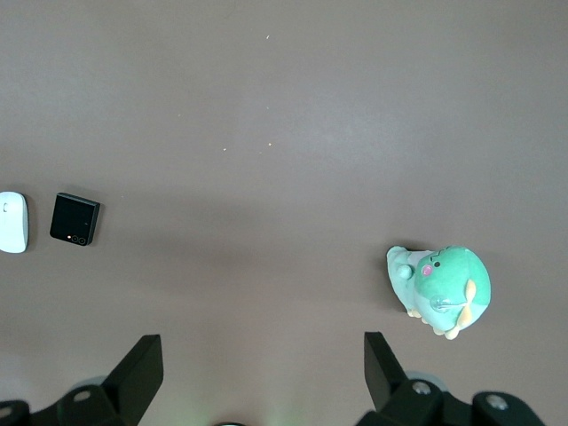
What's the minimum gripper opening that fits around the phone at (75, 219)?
Close to 7.7 centimeters.

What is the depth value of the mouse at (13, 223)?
60.7 centimeters.

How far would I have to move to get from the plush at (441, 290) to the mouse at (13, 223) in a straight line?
Just about 72.1 centimeters.

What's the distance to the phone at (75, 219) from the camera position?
I'd say 61.5 centimeters.

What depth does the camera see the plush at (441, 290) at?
Around 47.5 centimeters.

